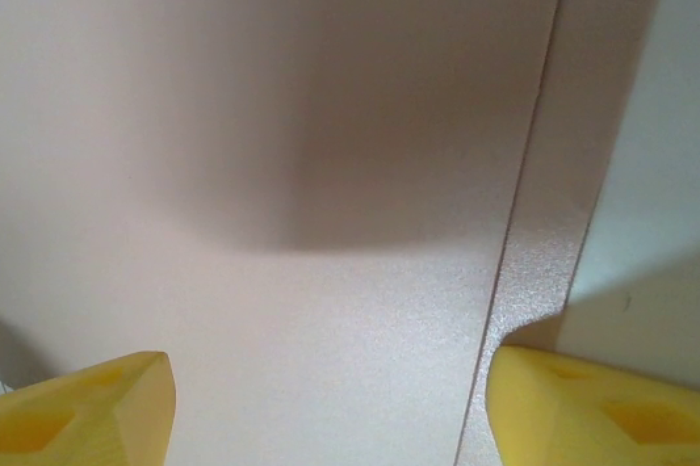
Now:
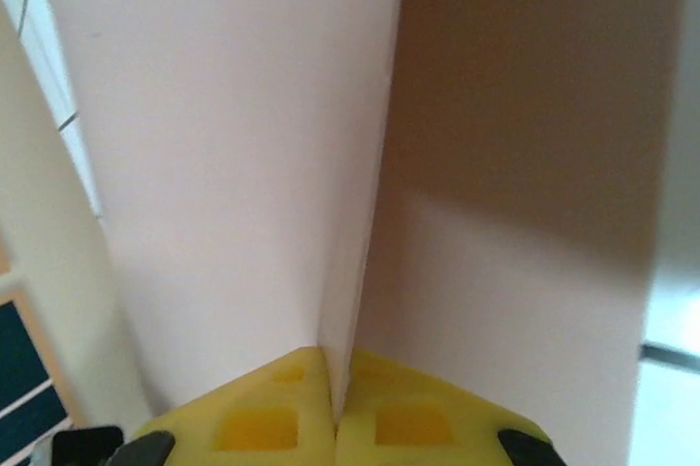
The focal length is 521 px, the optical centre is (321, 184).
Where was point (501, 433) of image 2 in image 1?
on the gripper
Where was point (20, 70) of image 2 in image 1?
out of view
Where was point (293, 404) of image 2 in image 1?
on the gripper
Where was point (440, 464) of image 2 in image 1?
on the gripper
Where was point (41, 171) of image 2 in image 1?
out of view
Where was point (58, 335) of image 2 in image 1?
out of view
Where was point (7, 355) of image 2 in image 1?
out of view
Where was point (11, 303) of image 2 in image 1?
out of view
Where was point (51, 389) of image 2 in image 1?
out of view
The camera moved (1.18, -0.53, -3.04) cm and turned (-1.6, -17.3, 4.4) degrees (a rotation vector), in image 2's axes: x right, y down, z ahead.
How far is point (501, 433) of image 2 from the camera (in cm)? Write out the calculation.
In image 1: it moves with the camera, so can't triangulate
Depth by eye ≈ 6.1 cm
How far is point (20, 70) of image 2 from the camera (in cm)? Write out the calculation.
In image 1: out of view, so can't triangulate
Depth by eye ≈ 58.7 cm
